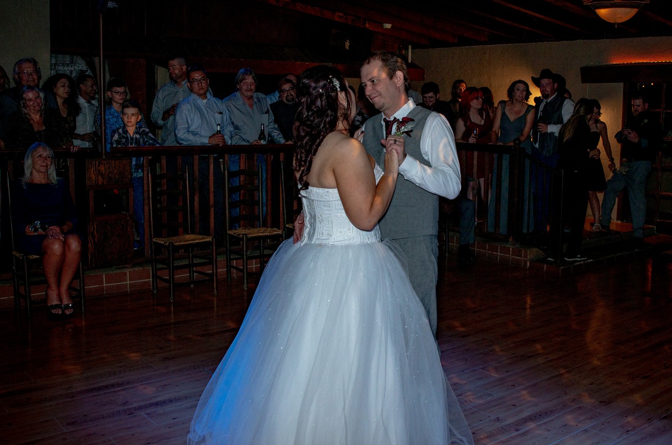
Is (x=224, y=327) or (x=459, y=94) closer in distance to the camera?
(x=224, y=327)

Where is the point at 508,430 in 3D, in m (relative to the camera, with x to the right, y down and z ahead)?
(0.84, 1.01, 3.36)

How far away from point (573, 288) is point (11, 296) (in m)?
4.64

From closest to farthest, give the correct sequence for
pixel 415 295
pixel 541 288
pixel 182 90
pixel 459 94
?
pixel 415 295, pixel 541 288, pixel 182 90, pixel 459 94

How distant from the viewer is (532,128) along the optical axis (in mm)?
7536

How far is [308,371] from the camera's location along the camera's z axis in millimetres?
2740

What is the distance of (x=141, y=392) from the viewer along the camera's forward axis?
12.7 ft

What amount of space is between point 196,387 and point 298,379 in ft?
4.49

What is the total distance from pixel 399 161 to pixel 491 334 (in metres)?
2.48

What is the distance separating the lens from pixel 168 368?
421 centimetres

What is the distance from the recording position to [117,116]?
6.85 m

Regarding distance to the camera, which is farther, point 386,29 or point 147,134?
point 386,29

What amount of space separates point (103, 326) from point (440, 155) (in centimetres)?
298

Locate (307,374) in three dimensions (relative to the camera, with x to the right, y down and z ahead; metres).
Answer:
(-0.11, 0.59, 2.74)

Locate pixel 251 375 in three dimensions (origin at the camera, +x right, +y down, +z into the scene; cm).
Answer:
(-34, 62, 289)

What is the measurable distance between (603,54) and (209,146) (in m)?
6.81

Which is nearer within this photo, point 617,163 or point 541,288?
point 541,288

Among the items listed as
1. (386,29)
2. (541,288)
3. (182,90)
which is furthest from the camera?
(386,29)

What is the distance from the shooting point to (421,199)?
3273 mm

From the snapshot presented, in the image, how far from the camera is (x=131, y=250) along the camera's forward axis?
19.9ft

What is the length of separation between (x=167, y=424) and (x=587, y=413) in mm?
2112

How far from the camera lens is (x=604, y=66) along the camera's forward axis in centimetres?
991

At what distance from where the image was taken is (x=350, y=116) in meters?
2.82
